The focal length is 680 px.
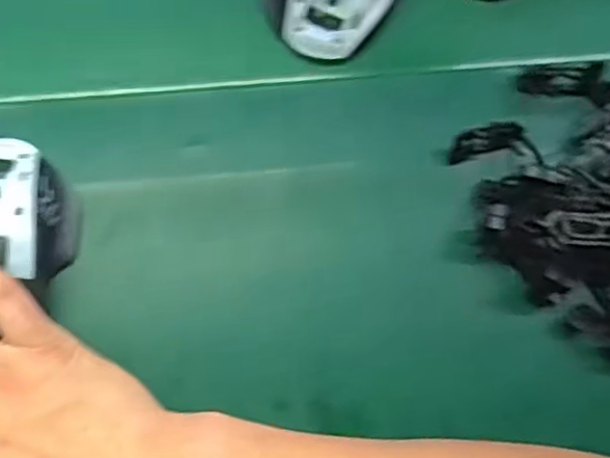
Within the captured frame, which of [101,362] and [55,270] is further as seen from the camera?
[55,270]

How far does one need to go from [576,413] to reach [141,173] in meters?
0.268

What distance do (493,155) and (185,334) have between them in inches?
7.65

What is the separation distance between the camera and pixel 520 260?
0.387 m

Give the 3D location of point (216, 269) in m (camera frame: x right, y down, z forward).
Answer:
(-0.049, 0.022, 0.366)

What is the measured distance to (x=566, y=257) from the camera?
1.265 ft

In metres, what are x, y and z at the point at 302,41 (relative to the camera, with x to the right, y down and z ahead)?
(-0.004, -0.106, 0.402)

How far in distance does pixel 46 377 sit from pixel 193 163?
0.518 ft

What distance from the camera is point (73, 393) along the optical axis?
25.6 cm

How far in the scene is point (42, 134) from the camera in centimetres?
36.8

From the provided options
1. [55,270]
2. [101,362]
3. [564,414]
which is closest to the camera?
[101,362]

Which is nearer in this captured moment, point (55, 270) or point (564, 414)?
point (55, 270)

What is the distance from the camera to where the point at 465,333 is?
0.378 metres

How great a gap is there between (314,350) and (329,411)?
3.3cm

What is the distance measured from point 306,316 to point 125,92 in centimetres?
16.4

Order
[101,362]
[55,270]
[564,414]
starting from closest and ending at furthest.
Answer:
[101,362] → [55,270] → [564,414]

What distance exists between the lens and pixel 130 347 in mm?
352

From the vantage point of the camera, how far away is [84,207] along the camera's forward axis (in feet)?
1.178

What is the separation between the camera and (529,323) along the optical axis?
0.385 metres

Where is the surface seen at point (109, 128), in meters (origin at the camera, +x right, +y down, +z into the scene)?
(-0.111, -0.056, 0.377)

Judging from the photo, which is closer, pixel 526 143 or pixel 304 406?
pixel 304 406

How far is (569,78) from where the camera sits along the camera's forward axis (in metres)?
0.407

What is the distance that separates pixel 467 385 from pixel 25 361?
0.231 meters
